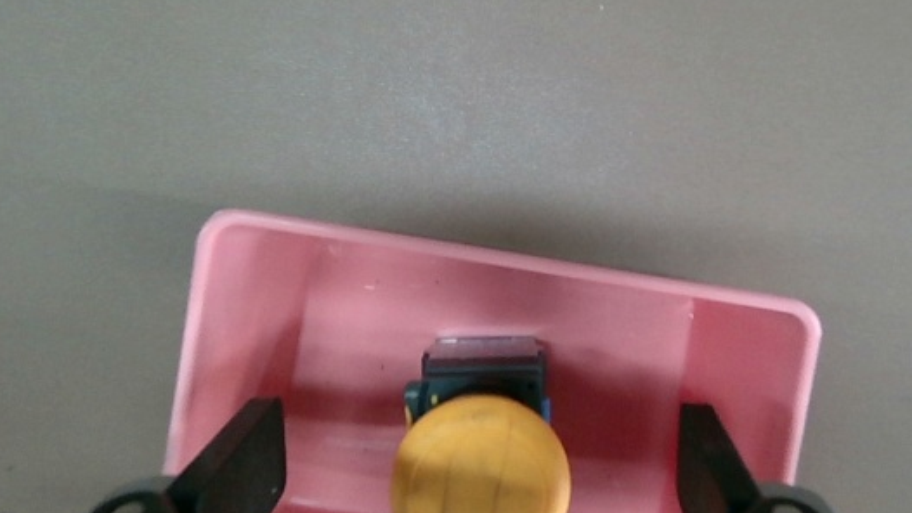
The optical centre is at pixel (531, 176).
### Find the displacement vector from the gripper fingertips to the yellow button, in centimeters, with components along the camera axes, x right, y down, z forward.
[0.1, 0.1, -2.4]

